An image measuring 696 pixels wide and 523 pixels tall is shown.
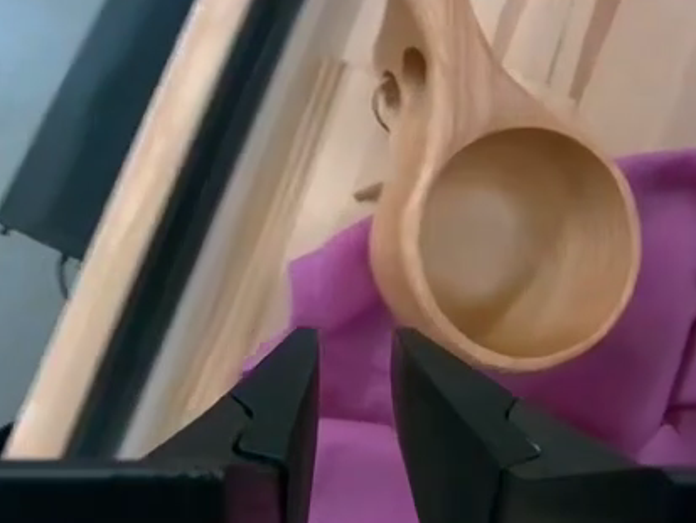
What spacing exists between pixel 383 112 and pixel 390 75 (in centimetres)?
2.1

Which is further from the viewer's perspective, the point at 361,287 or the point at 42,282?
the point at 42,282

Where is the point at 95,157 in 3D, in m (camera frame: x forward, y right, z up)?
(0.579, -0.277, 0.114)

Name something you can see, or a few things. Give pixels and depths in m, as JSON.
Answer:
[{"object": "black frame rail", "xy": [192, 204], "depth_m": 0.227}, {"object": "tan handled cup", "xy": [503, 247], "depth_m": 0.243}]

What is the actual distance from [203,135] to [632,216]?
171 millimetres

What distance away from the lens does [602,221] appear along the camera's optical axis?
0.689 ft

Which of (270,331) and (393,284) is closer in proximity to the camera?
(393,284)

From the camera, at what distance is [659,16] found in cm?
27.5

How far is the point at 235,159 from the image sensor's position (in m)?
0.244

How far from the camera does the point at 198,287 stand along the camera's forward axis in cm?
24.2

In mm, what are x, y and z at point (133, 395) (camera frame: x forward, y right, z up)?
(235, -95, -59)

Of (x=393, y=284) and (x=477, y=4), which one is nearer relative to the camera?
(x=393, y=284)

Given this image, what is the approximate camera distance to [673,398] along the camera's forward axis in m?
0.259

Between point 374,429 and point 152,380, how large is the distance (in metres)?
0.101

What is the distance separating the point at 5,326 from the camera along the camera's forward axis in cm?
100.5

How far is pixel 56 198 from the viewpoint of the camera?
585 mm

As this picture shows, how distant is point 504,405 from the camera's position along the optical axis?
7.3 centimetres

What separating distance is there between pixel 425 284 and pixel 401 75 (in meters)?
0.085
